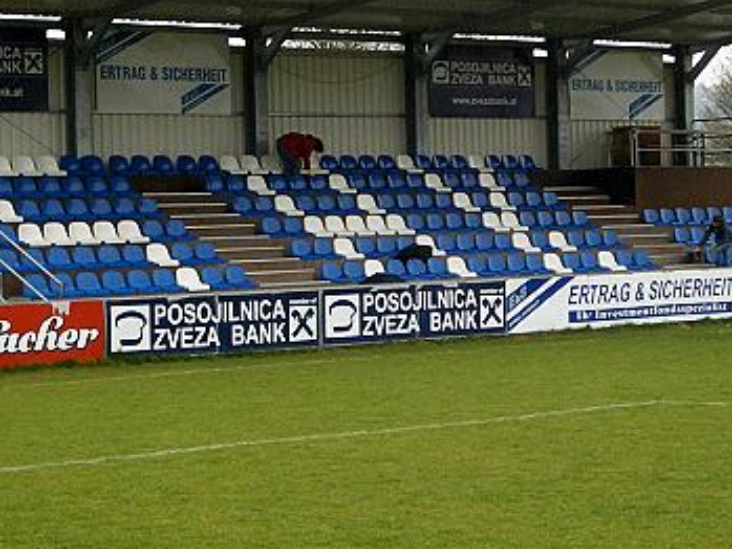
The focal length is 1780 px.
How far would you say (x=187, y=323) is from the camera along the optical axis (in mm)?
25680

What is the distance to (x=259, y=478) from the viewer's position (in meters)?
14.0

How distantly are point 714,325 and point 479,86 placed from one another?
989 cm

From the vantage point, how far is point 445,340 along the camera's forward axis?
28442mm

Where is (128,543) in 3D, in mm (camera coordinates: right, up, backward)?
(-1504, -1710, -11378)

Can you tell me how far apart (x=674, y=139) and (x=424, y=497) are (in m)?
30.3

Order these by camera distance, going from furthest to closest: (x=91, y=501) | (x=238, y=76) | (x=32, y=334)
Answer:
(x=238, y=76) → (x=32, y=334) → (x=91, y=501)

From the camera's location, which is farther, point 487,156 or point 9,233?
point 487,156

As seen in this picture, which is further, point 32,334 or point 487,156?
point 487,156

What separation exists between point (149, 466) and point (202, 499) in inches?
76.8

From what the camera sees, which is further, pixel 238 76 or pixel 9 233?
pixel 238 76

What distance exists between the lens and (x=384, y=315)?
91.1ft

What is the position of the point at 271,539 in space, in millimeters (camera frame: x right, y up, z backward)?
(-600, -1689, -11402)

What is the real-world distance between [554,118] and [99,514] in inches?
1128

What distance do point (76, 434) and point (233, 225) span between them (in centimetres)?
1613

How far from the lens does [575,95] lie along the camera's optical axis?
133 feet

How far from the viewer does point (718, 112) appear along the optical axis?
7101cm

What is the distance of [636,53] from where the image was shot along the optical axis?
41.6 metres

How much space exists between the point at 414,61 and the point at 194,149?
5403 millimetres

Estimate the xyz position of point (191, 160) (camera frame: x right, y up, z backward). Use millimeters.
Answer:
(-3371, 2215, -34512)

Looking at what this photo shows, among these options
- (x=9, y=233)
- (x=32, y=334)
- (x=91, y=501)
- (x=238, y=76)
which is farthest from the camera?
(x=238, y=76)

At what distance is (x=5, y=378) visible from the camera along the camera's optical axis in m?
23.4

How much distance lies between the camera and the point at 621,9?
121 feet
